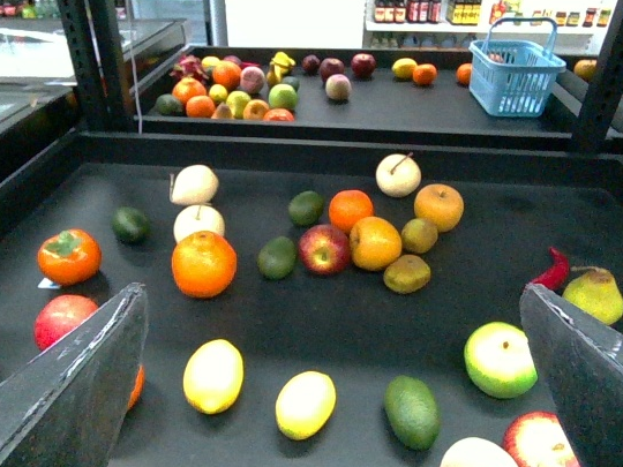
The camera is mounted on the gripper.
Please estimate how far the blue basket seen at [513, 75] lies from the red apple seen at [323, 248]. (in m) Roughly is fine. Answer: 0.86
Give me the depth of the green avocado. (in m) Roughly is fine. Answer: 0.49
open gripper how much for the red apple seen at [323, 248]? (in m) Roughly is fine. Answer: 0.08
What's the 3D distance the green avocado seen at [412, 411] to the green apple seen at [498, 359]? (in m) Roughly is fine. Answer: 0.13
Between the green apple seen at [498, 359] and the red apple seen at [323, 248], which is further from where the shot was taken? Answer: red apple
